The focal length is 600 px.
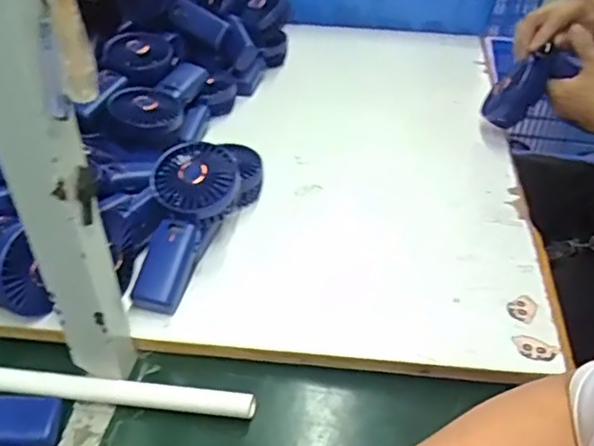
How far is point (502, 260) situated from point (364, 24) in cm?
66.1

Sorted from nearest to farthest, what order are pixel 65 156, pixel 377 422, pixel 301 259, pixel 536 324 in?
pixel 65 156 → pixel 377 422 → pixel 536 324 → pixel 301 259

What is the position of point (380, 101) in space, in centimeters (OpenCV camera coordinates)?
(12.5, -17.7, 93.2)

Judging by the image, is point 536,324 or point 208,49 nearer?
point 536,324

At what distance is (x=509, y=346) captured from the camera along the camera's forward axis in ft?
1.779

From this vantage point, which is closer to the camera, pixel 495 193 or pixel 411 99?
pixel 495 193

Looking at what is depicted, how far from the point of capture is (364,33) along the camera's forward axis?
1.144 m

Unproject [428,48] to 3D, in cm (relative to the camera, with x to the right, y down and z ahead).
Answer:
(23.3, -30.4, 112.4)

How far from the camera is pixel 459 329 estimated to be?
1.827ft

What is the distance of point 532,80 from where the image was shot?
80.3 cm

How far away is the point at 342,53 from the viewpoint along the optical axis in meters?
1.070

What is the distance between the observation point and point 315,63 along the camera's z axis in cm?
101.9

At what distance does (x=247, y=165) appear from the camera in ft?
2.349

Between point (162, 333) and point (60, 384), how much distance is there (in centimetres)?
9.8

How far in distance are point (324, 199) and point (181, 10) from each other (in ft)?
1.196

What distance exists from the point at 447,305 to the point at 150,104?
42.2 centimetres

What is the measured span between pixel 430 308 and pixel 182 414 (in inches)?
10.01

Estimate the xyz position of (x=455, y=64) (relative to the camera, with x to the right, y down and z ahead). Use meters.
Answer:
(0.271, -0.266, 1.082)

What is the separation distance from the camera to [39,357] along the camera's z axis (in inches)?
20.85

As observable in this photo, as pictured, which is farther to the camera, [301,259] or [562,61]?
[562,61]

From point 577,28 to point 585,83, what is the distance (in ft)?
0.305

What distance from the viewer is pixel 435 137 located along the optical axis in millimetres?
868

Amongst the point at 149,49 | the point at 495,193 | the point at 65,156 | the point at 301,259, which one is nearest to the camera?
the point at 65,156
